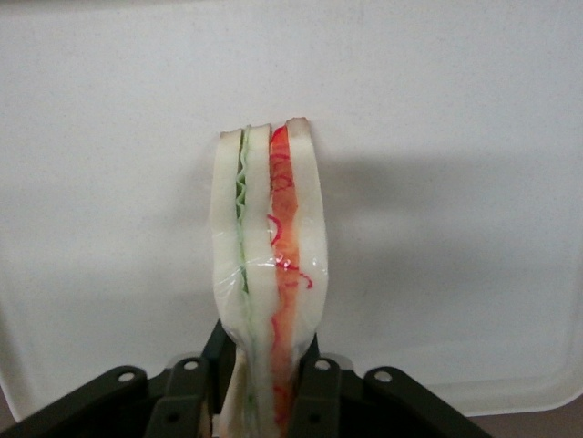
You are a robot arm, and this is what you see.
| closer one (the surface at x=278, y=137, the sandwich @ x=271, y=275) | sandwich @ x=271, y=275 |
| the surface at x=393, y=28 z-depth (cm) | 17.4 |
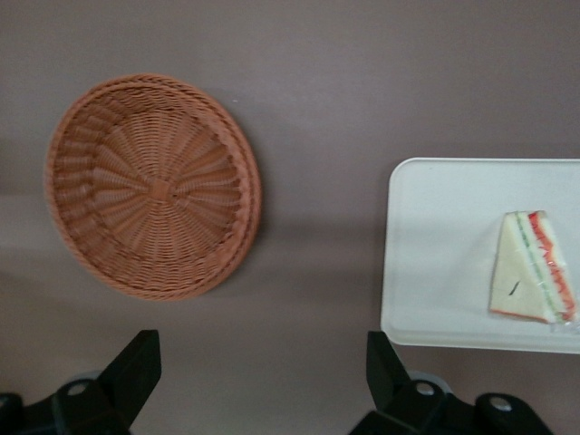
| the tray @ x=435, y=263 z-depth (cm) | 48.3 |
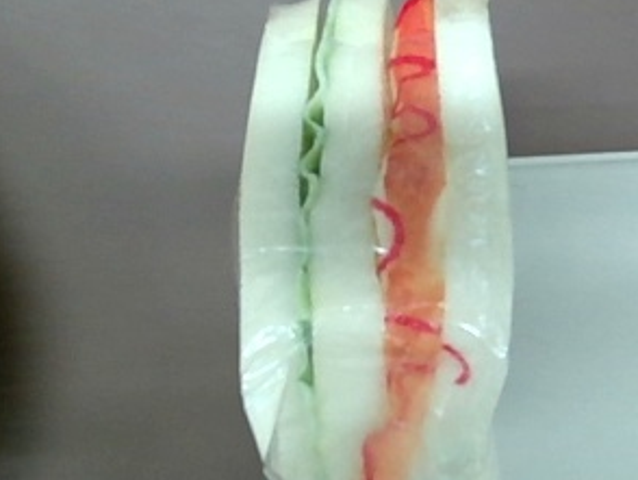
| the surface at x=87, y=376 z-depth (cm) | 38.9 |
